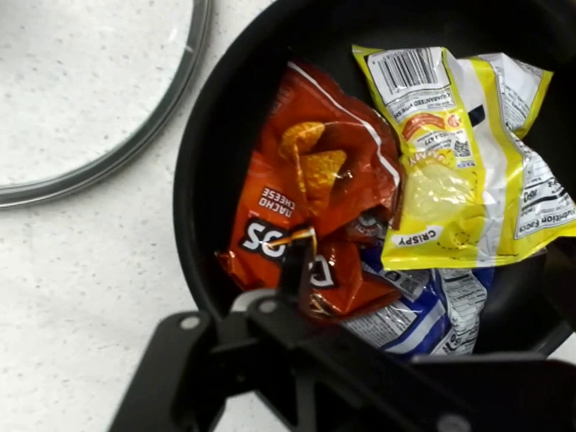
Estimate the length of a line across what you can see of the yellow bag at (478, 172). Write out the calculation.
True size ≈ 11.3 cm
Opposite edges: (463, 59), (492, 265)
Size in the image = √((492 - 463)² + (265 - 59)²) = 208 px
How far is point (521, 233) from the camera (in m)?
0.227
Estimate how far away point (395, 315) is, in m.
0.270
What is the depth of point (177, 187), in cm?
22.5
